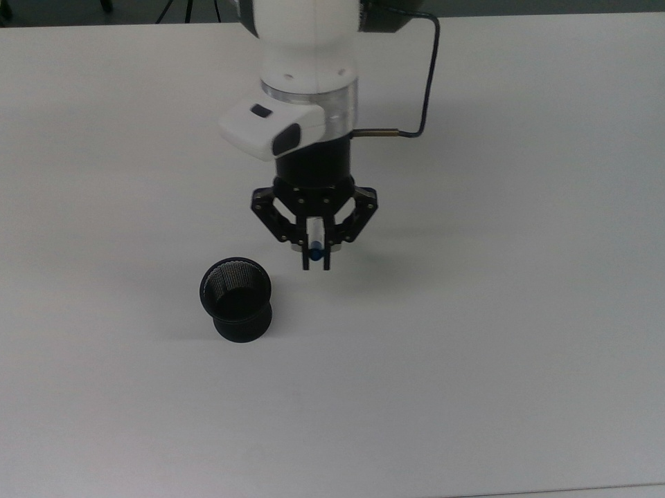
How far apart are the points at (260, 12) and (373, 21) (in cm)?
13.4
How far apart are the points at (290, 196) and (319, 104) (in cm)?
12.7
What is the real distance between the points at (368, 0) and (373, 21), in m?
0.025
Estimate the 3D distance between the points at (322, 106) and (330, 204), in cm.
12.2
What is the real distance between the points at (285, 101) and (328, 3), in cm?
9.0
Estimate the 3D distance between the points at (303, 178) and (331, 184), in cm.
2.8
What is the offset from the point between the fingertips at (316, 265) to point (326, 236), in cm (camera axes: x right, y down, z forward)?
1.2, -3.2, -4.3
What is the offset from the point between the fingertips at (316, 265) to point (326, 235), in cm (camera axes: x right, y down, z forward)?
1.2, -3.3, -4.3
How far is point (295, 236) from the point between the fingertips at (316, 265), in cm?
5.7
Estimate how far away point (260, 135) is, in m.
0.510
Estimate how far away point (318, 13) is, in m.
0.477
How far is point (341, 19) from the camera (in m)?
0.487
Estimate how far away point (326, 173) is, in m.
0.579
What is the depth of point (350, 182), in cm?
61.6
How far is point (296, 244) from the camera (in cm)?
66.3
